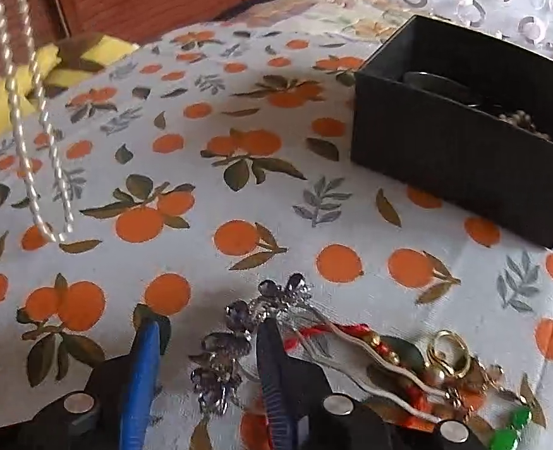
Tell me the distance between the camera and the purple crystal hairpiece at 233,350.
14.4 centimetres.

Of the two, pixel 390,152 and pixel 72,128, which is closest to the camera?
Pixel 390,152.

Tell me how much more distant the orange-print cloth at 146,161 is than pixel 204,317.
7.3 centimetres.

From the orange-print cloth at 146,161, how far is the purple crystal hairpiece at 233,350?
13.8 centimetres.

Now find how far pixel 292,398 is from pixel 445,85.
26.0 centimetres.

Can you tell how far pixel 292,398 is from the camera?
8.2 centimetres.

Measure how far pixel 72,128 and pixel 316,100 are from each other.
18.6 centimetres.

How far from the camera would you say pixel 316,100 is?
26.8 centimetres.

